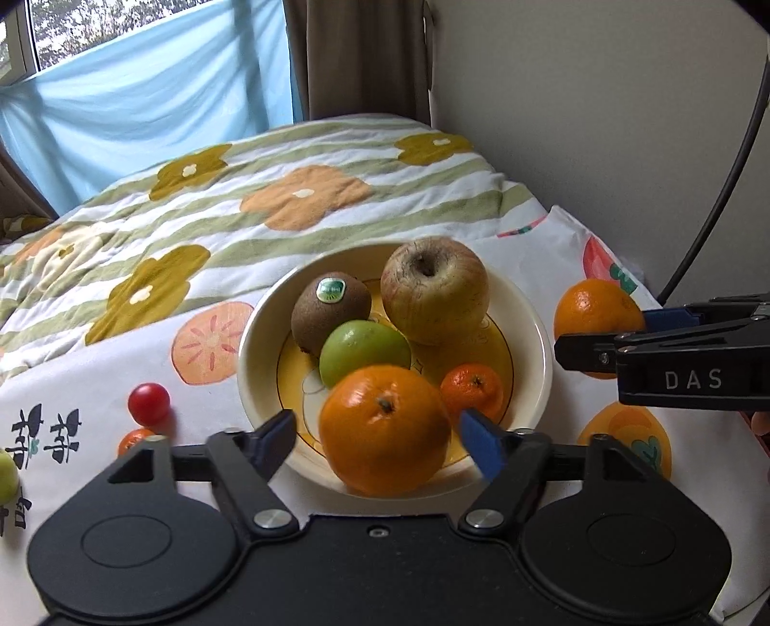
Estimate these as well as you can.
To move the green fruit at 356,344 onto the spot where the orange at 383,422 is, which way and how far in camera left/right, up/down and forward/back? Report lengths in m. Right: 0.014 metres, down: 0.027 metres, back: 0.067 metres
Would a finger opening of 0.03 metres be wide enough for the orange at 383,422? No
